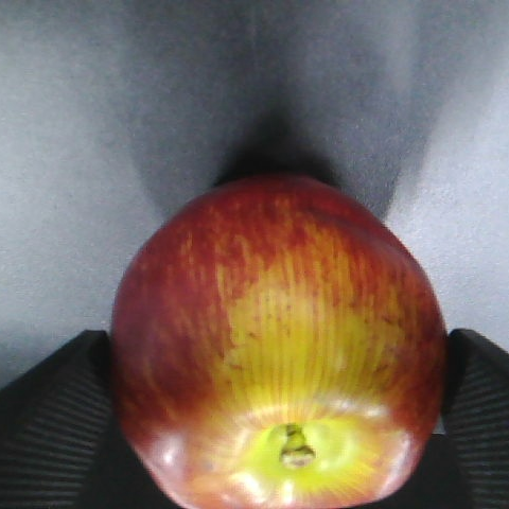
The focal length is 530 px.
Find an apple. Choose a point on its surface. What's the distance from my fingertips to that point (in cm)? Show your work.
Where the fingertips would meet: pixel (277, 375), depth: about 12.0 cm
Apple: pixel (280, 333), depth: about 9.3 cm
Forward = object depth - fingertip depth = 9.3 - 12.0 = -2.7 cm
Right of the fingertips: about 0.0 cm
Down from the fingertips: about -1.4 cm
Straight-line distance = sqrt(forward^2 + right^2 + down^2) = sqrt((-2.7)^2 + 0.0^2 + (-1.4)^2) = 3.0 cm
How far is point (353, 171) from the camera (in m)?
0.154
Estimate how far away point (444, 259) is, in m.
0.169
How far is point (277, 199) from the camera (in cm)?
11.0
